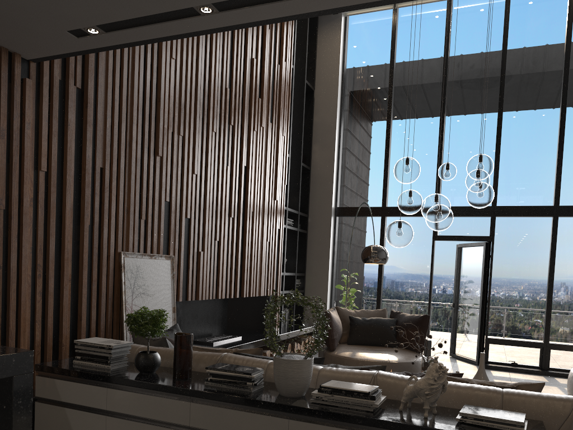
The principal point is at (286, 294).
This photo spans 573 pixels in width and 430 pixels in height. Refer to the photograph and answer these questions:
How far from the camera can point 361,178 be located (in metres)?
8.48

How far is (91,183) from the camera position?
3750mm

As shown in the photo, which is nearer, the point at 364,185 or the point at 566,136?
the point at 566,136

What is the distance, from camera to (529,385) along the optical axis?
8.52ft

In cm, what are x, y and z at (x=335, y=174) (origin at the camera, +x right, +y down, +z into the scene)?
(85, -208, 847)

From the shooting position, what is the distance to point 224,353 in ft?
10.3

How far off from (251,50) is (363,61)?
3180 millimetres

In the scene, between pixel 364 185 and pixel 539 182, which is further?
pixel 364 185

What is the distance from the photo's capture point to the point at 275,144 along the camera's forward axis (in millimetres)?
6741

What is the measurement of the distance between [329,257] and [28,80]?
587 cm

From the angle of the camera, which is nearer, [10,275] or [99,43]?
[99,43]

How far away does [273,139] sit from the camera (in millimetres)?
6726

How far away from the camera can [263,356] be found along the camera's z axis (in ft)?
10.6

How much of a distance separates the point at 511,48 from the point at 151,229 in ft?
21.2

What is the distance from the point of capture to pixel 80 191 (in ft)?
12.0

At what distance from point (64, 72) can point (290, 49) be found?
171 inches

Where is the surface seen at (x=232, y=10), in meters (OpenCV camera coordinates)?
(-0.27, -1.43, 2.46)

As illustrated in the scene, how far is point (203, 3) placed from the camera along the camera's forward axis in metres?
2.40

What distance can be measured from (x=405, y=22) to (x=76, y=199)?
688 centimetres

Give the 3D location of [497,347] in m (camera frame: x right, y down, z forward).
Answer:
(3.32, 0.83, 7.70)

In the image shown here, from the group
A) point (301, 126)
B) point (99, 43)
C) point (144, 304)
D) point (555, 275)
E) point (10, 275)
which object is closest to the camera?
point (99, 43)

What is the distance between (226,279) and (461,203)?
14.1ft

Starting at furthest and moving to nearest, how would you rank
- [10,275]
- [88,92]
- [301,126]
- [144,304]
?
[301,126] > [144,304] > [88,92] > [10,275]
